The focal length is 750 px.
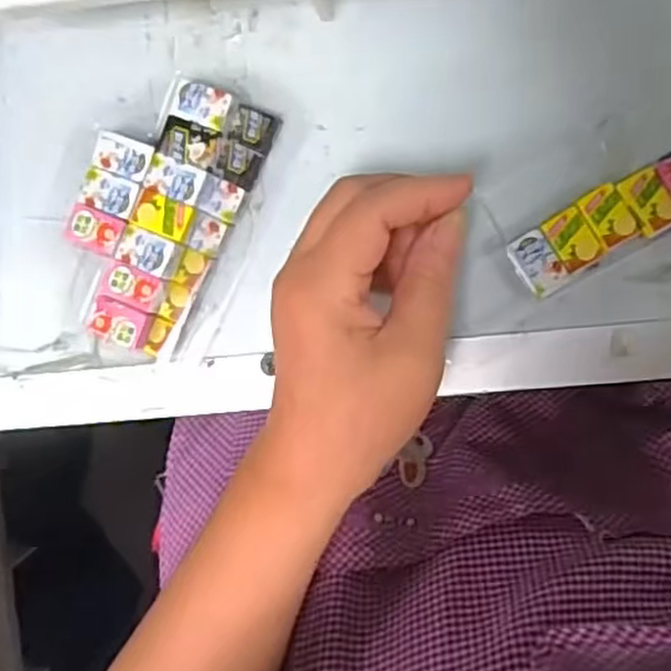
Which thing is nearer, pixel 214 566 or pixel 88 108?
pixel 214 566

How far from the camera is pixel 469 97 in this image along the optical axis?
0.316 meters

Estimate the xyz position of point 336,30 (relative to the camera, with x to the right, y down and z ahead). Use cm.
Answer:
(0.1, -13.5, 32.5)

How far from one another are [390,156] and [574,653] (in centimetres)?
20.5

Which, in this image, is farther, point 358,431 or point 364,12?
point 364,12

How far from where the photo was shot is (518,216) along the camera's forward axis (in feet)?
1.041

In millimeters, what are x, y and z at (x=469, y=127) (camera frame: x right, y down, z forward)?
(58, -90, 318)

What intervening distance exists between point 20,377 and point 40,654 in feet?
1.120

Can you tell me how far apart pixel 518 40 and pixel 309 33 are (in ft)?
0.300

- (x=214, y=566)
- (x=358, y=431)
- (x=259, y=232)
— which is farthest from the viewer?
(x=259, y=232)

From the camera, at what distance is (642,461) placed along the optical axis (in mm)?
362

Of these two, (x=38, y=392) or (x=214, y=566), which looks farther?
(x=38, y=392)

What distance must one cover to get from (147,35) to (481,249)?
0.181 meters

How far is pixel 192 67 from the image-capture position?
33.6cm

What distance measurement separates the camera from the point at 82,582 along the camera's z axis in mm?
629

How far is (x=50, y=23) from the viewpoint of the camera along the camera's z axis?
0.347m

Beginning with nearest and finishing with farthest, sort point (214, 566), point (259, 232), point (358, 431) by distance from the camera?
1. point (358, 431)
2. point (214, 566)
3. point (259, 232)

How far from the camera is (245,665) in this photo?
0.982 feet

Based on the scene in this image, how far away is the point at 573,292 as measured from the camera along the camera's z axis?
31.4cm

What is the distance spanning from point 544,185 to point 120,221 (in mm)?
184

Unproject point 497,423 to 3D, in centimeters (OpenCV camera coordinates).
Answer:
(8.6, 4.6, 39.7)

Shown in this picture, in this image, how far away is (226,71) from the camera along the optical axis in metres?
0.333

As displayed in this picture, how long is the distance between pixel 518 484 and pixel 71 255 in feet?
0.763
